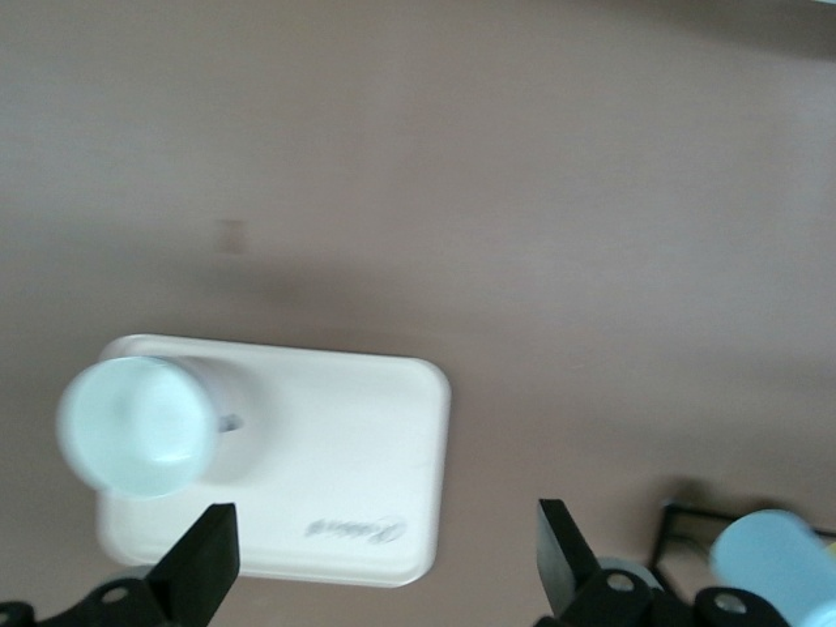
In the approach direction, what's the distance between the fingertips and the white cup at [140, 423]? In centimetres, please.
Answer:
around 28.0cm
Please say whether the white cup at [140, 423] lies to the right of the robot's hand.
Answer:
nope
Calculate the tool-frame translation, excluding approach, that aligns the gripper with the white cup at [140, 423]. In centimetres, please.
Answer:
left 24.1cm, then down 5.6cm
